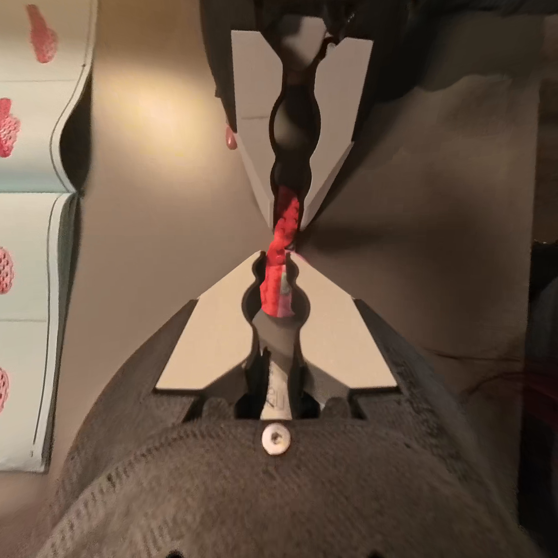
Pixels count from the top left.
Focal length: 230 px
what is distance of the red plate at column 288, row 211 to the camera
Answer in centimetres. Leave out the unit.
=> 17.0
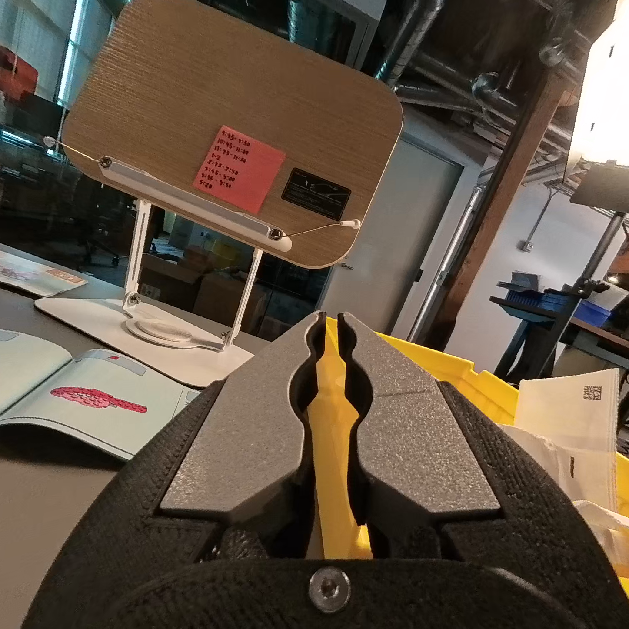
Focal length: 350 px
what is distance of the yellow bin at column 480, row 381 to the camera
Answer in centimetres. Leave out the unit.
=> 40.7
